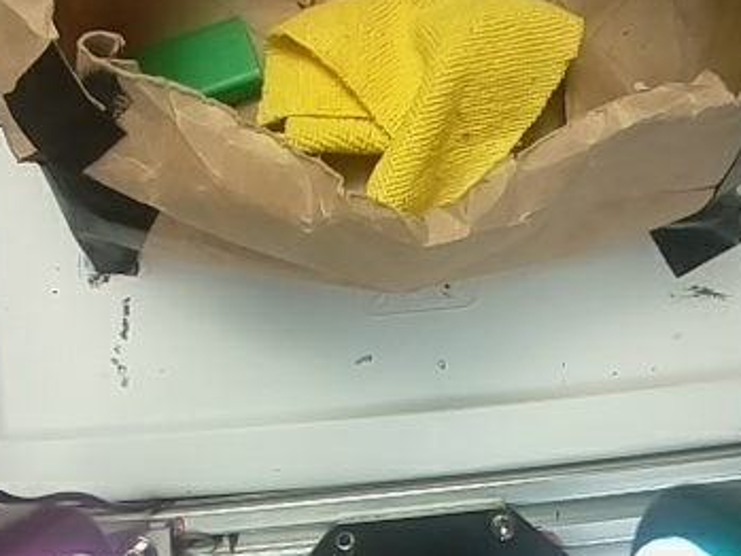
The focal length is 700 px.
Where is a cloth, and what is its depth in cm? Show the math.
Position in the image: (438, 73)
Opposite edges: (312, 7), (521, 137)
Apparent span = sqrt((521 - 312)^2 + (137 - 7)^2) = 246 px
True span ≈ 9.3 cm
Distance = focal length * true span / apparent span = 700 * 9.3 / 246 = 26.5 cm
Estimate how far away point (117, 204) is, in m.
0.20
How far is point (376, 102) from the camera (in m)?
0.26
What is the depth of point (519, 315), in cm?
28.2
